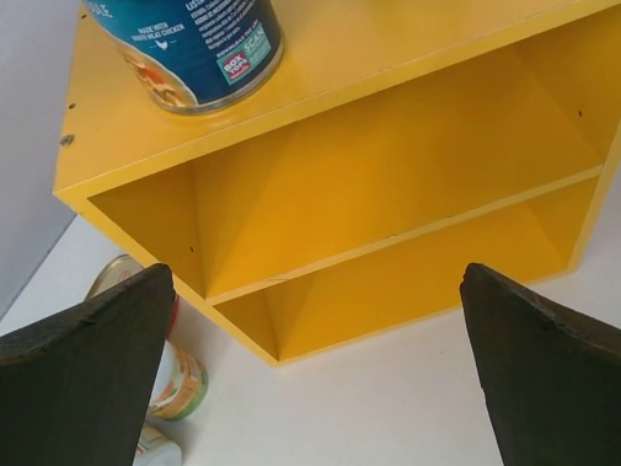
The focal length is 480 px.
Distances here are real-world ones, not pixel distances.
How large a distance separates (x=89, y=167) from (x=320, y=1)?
0.164 metres

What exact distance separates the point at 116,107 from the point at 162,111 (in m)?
0.035

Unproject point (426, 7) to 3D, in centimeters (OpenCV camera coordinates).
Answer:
(6.3, -12.2, 25.4)

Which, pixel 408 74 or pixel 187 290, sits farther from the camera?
pixel 187 290

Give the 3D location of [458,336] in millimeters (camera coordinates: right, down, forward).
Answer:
(156, 109, 506)

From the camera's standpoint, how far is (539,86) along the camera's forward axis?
0.402m

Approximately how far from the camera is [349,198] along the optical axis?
39.9 cm

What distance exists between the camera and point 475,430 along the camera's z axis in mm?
457

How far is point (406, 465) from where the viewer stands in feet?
1.506

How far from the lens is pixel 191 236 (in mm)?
404

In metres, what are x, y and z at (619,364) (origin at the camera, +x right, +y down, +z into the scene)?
(0.049, 0.021, 0.074)

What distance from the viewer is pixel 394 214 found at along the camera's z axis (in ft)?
1.248

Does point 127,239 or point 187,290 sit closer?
point 127,239

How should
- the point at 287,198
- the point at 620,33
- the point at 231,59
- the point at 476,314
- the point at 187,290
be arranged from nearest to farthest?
the point at 476,314
the point at 231,59
the point at 620,33
the point at 187,290
the point at 287,198

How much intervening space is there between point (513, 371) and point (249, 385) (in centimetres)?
46.9

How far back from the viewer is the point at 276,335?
1.811 ft

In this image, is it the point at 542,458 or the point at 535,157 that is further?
the point at 535,157

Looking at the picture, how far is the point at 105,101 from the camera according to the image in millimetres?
290

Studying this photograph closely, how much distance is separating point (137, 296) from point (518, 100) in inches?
14.95

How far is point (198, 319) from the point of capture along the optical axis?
0.605m

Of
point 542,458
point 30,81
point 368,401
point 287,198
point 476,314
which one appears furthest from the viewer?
point 30,81

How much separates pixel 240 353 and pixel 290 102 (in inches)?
15.30

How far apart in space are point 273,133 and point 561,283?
0.339 meters
